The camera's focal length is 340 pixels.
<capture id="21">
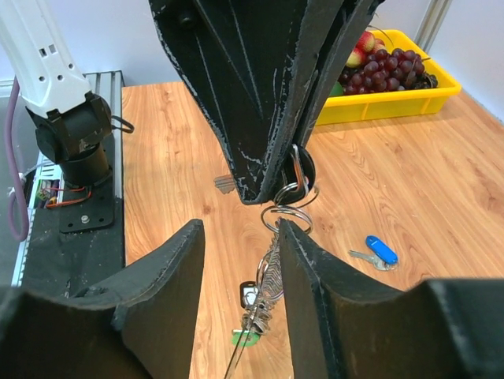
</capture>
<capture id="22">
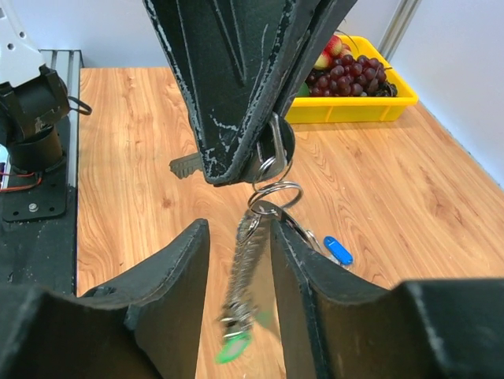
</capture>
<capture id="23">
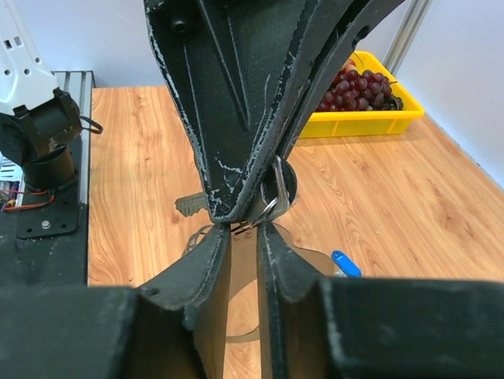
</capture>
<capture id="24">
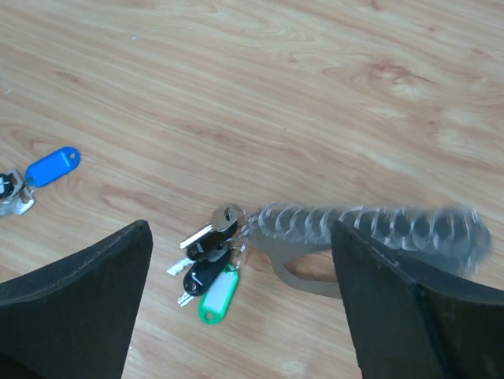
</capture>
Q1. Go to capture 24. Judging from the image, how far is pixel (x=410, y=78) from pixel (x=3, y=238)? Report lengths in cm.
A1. 37.9 centimeters

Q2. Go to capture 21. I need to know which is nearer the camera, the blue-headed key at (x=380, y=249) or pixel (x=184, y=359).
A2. Pixel (x=184, y=359)

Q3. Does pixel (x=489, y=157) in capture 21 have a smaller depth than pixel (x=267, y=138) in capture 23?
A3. No

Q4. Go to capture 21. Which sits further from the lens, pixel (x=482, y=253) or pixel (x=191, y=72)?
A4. Pixel (x=482, y=253)

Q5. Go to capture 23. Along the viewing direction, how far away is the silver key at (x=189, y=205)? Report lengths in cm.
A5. 14.0 centimeters

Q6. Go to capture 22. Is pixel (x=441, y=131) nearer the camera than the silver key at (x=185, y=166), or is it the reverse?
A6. The silver key at (x=185, y=166)

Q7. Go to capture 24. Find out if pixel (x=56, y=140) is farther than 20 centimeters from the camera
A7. Yes

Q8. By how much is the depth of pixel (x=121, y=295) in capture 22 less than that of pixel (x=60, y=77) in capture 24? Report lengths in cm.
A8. 23.4 centimeters

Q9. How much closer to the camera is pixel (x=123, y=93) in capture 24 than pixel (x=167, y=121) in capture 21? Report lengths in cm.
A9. 31.6 centimeters

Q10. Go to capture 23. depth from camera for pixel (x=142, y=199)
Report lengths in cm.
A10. 49.4 centimeters

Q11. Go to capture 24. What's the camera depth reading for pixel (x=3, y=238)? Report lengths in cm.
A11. 27.9 centimeters

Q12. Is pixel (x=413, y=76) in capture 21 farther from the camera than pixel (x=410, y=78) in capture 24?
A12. Yes

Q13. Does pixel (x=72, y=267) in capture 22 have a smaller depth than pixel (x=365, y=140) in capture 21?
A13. Yes

